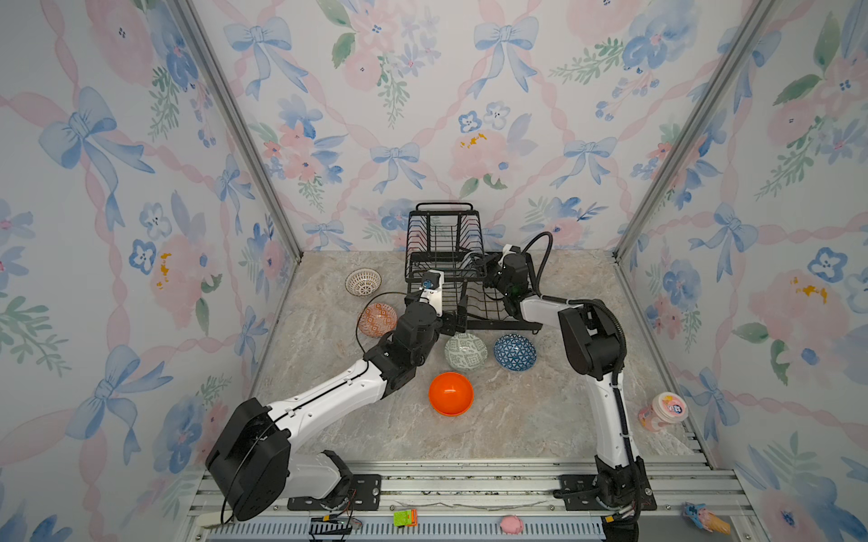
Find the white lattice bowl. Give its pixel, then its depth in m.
(364, 282), 1.116 m
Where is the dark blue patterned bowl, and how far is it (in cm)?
(516, 353), 96.3 cm
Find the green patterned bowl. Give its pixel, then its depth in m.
(466, 352), 0.961 m
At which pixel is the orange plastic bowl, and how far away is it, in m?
(451, 394), 0.865 m
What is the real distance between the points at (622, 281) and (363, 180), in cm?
92.9
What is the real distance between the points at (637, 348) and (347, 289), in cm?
88.6
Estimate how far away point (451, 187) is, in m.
1.058
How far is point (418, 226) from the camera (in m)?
0.944
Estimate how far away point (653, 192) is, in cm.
102.6
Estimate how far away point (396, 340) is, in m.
0.607
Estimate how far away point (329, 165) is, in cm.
99.9
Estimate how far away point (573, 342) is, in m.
0.629
